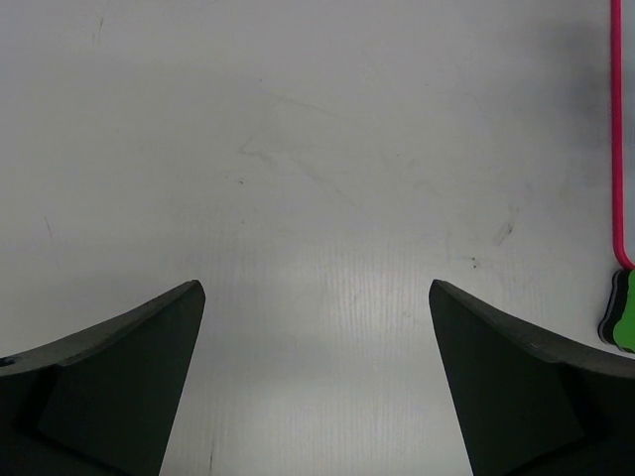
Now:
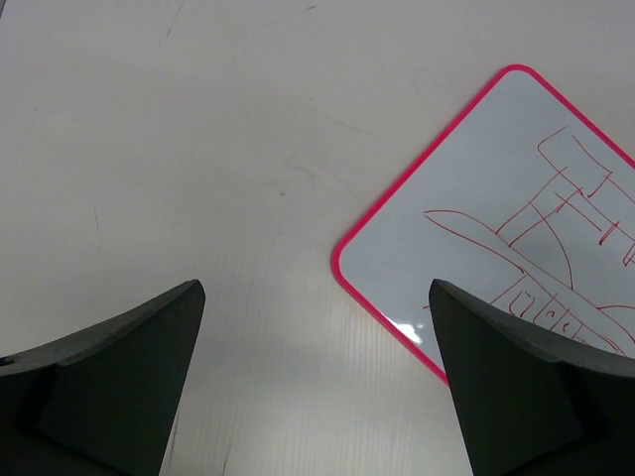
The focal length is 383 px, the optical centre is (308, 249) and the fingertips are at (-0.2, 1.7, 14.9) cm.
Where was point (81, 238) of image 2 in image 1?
[35, 248]
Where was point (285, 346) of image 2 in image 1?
[268, 339]
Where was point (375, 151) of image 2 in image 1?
[333, 129]
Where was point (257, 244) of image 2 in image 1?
[222, 237]
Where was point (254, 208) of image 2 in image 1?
[214, 200]
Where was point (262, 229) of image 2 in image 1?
[225, 221]
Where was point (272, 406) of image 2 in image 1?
[257, 399]
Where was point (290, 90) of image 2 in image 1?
[237, 72]
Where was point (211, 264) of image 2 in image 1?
[176, 262]
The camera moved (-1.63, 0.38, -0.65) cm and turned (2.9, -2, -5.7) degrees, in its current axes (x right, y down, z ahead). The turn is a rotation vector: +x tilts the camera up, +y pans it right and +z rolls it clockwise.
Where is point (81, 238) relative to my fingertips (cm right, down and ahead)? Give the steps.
Same point in image 1: (35, 248)
Lens distortion: small
Corrected for the turn = (35, 248) rotated by (-2.9, 2, 5.7) degrees = (55, 241)
Shift in x = 55 - 81 = -26 px
Pixels from centre = 55 - 308 = -253 px
Depth = (focal length * move right - pixels from centre * move ahead) / shift = (383 * (-1.63) - (-253) * (-0.65)) / (-26) = (-624.29 - 164.45) / (-26) = -788.74 / (-26) = 30.3 cm
Right of the camera = (x - centre x) * depth / focal length = (81 - 308) * 30.3 / 383 = -18.0 cm
Down from the camera = (y - centre y) * depth / focal length = (238 - 249) * 30.3 / 383 = -0.9 cm
Offset = (right, down, depth) - fingertips = (-18.0, -0.9, 30.3) - (-0.2, 1.7, 14.9) = (-17.8, -2.6, 15.4) cm
If I closed now, would that point be between the fingertips? no
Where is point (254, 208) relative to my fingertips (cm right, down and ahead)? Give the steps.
Same point in image 1: (214, 200)
Lens distortion: small
Corrected for the turn = (214, 200) rotated by (-2.9, 2, 5.7) degrees = (233, 212)
Shift in x = 233 - 254 = -21 px
Pixels from centre = 233 - 308 = -75 px
Depth = (focal length * move right - pixels from centre * move ahead) / shift = (383 * (-1.63) - (-75) * (-0.65)) / (-21) = (-624.29 - 48.75) / (-21) = -673.04 / (-21) = 32.0 cm
Right of the camera = (x - centre x) * depth / focal length = (254 - 308) * 32.0 / 383 = -4.5 cm
Down from the camera = (y - centre y) * depth / focal length = (208 - 249) * 32.0 / 383 = -3.4 cm
Offset = (right, down, depth) - fingertips = (-4.5, -3.4, 32.0) - (-0.2, 1.7, 14.9) = (-4.3, -5.1, 17.1) cm
If I closed now, would that point be between the fingertips? no
